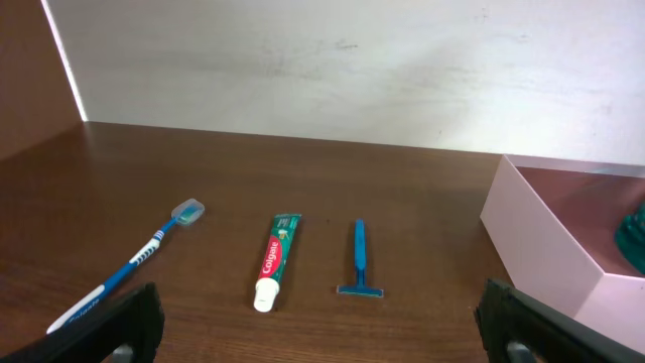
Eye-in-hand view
Operator: To get the toothbrush at x=188, y=211 more centred, should the arm rotate the camera a bit left?
Robot: Yes.
Operator: Would moving the gripper left in the camera's view bring it closer to the cap at x=267, y=287?
Robot: Yes.
Operator: To drag the toothbrush at x=188, y=211 away from the toothpaste tube at x=285, y=221, should I pull it leftward in the picture?
Robot: Yes.
